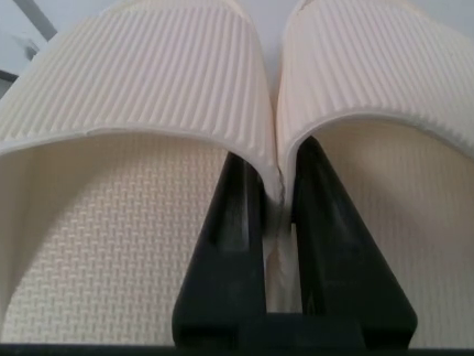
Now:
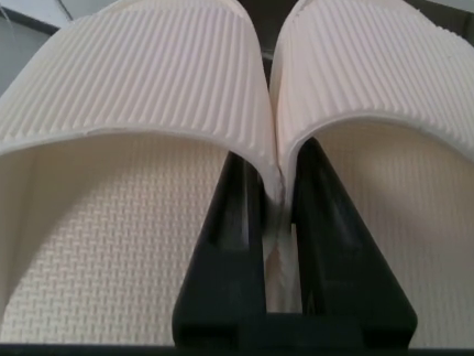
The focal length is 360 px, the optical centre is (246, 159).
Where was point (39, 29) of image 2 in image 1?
hidden
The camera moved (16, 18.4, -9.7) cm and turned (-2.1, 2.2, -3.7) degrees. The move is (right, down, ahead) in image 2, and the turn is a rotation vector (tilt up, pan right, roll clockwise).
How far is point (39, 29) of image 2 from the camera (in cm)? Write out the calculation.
In image 1: hidden, so can't triangulate
Depth ≈ 111.9 cm
